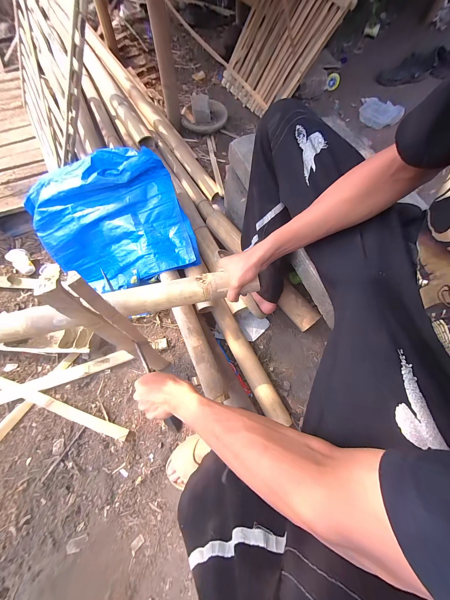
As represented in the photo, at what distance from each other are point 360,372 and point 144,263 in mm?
609

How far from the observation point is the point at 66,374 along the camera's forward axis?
2.165ft

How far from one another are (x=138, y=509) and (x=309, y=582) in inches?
23.59

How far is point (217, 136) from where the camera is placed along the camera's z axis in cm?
117.2

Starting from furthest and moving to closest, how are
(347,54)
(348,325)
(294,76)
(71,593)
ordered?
(347,54) > (294,76) > (71,593) > (348,325)

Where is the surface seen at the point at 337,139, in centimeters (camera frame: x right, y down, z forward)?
(21.6, -30.8, 40.6)

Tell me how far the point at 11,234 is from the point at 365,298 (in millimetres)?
1269

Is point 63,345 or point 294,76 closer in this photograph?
point 63,345

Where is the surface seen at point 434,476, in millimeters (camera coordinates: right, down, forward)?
(133, 112, 135)

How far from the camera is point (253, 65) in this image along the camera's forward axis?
3.907ft

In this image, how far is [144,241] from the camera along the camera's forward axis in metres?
0.650

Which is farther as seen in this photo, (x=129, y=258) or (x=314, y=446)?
(x=129, y=258)

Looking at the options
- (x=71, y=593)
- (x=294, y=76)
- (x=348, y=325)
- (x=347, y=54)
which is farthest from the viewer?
(x=347, y=54)

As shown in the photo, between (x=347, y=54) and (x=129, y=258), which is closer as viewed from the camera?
(x=129, y=258)

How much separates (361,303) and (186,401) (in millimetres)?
313

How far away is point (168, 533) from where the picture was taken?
1.798 ft

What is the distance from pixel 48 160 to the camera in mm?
884

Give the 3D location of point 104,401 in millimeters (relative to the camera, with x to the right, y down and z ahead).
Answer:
(-374, 314, 660)

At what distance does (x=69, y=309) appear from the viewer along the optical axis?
0.282 metres

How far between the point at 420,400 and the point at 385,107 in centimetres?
165.8

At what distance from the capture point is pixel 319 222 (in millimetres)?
361

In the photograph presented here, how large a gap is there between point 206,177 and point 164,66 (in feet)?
1.694

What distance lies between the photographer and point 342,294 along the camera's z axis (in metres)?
0.345
